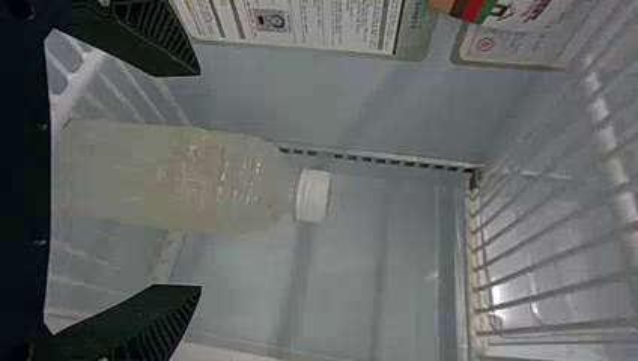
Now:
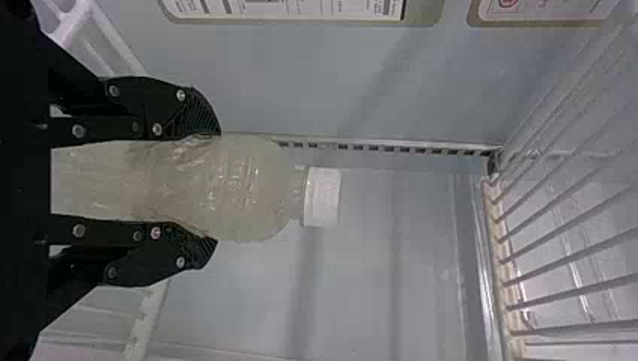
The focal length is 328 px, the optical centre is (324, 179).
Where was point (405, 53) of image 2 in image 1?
[397, 81]
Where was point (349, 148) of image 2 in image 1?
[344, 157]
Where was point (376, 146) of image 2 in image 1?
[369, 158]
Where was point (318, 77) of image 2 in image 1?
[319, 96]
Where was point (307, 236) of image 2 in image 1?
[303, 238]
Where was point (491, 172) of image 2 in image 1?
[472, 187]
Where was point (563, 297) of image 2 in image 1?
[522, 302]
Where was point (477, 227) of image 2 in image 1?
[458, 236]
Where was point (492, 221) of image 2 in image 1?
[469, 233]
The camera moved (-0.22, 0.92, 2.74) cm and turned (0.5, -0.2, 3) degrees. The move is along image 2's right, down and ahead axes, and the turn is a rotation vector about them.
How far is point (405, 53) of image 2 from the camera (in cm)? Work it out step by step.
Same point in image 1: (397, 81)
Lens distortion: small
Corrected for the turn = (397, 81) rotated by (-0.5, 0.2, -3) degrees = (393, 80)
Disparity in y = 80 - 53 = 27 px
Pixels from centre = 80 - 179 = -99 px
Depth = (focal length * move down - pixels from centre * move ahead) / disparity = (328 * 0.92 - (-99) * 2.74) / 27 = (301.76 - (-271.26)) / 27 = 573.02 / 27 = 21.2 cm
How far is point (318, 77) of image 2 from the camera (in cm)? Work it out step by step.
Same point in image 1: (319, 96)
Lens distortion: small
Corrected for the turn = (319, 96) rotated by (-0.5, 0.2, -3) degrees = (316, 99)
Disparity in y = 99 - 77 = 22 px
Pixels from centre = 99 - 179 = -80 px
Depth = (focal length * move down - pixels from centre * move ahead) / disparity = (328 * 0.92 - (-80) * 2.74) / 22 = (301.76 - (-219.2)) / 22 = 520.96 / 22 = 23.7 cm
